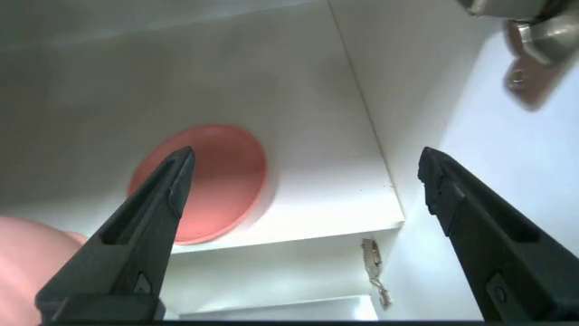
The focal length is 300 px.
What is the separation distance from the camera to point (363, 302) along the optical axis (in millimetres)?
628

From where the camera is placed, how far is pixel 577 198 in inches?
4.94

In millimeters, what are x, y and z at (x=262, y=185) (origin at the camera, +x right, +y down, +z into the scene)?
(-28, 23, 322)

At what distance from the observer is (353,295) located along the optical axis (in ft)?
1.706

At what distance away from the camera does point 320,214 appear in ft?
1.031

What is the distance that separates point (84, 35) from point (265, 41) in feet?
1.280

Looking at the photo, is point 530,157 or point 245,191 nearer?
point 530,157

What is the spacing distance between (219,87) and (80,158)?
217 mm

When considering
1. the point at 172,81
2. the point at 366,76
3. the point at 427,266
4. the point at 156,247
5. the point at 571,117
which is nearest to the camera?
the point at 156,247

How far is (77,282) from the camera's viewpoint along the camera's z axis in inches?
2.40

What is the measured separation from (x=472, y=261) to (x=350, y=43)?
1.335 ft

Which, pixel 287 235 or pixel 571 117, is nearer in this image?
pixel 571 117

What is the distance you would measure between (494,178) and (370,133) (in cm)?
20.5

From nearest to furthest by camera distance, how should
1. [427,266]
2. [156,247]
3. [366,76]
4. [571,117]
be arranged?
[156,247], [571,117], [427,266], [366,76]

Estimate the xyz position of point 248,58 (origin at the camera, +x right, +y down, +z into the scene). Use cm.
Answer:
(-6.9, -18.0, 49.8)

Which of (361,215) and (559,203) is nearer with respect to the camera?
(559,203)

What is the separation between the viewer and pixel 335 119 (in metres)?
0.392

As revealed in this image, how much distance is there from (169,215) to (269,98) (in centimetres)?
35.4

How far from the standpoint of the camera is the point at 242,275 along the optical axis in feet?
1.852

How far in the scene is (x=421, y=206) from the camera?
0.913 feet

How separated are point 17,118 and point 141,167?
0.291 metres

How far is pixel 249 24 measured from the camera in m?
0.564

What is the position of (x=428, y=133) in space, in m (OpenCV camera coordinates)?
(0.116, -0.026, 0.244)
